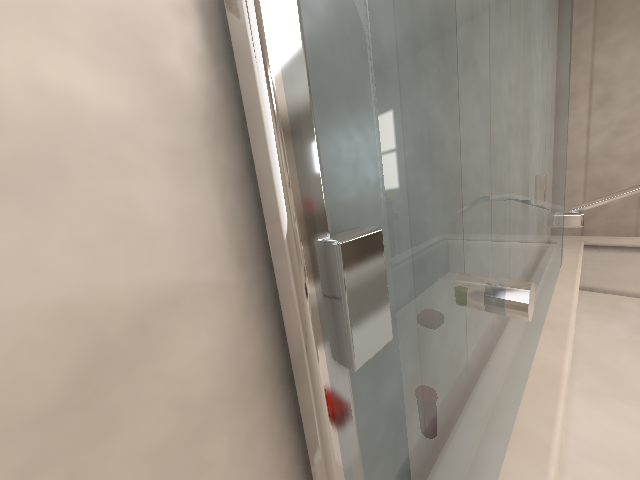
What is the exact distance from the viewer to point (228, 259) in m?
0.234

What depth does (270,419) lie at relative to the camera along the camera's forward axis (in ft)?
0.899

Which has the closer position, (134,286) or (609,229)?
(134,286)

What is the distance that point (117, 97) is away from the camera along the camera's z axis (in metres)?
0.175

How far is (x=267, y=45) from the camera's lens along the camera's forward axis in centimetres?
18.9

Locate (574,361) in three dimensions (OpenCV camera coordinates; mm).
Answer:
(1285, 613, 1157)

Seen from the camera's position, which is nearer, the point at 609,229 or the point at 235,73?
the point at 235,73

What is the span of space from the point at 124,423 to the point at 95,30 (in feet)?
0.987

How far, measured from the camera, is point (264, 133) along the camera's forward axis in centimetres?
20.2

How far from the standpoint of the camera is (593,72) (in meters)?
1.840

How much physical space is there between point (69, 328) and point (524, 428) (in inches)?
33.03

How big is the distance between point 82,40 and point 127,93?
0.119 feet

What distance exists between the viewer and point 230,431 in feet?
0.797

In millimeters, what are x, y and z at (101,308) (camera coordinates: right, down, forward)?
(-166, 52, 174)

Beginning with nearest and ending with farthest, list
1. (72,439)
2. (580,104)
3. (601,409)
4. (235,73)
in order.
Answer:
1. (72,439)
2. (235,73)
3. (601,409)
4. (580,104)

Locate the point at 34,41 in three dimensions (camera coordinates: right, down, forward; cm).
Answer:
(-18.4, -12.8, 14.8)

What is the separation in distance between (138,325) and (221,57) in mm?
255

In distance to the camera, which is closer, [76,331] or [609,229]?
[76,331]

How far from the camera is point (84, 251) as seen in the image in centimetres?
16.7

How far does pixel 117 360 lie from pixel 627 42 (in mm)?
3268

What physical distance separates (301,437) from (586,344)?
1.785m

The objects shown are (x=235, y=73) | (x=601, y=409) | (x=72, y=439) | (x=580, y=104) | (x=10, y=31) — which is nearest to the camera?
(x=10, y=31)

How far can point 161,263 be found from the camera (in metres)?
0.197
